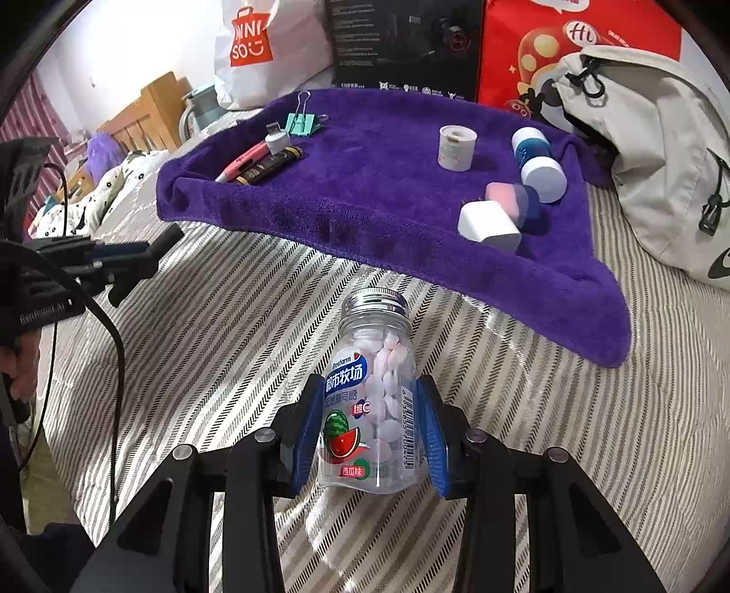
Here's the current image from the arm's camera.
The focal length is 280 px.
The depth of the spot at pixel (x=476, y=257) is 12.0 centimetres.
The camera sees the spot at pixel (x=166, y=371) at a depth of 14.1 centimetres.
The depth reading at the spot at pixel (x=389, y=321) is 10.8 centimetres.
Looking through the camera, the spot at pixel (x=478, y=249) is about 11.9 centimetres away.
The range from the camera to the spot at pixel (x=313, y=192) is 20.0 centimetres.
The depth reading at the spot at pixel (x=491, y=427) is 11.4 centimetres.
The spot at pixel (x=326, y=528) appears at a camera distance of 9.7 centimetres.
